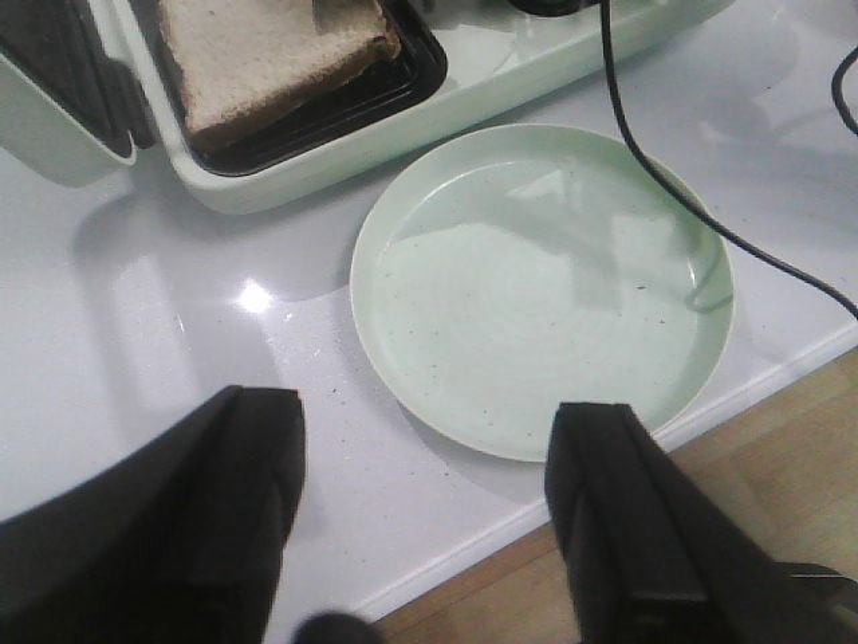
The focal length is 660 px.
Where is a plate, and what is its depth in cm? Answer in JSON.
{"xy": [531, 278], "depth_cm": 34.3}
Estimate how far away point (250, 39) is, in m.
0.331
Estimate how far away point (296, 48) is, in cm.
32.6
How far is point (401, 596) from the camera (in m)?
0.289
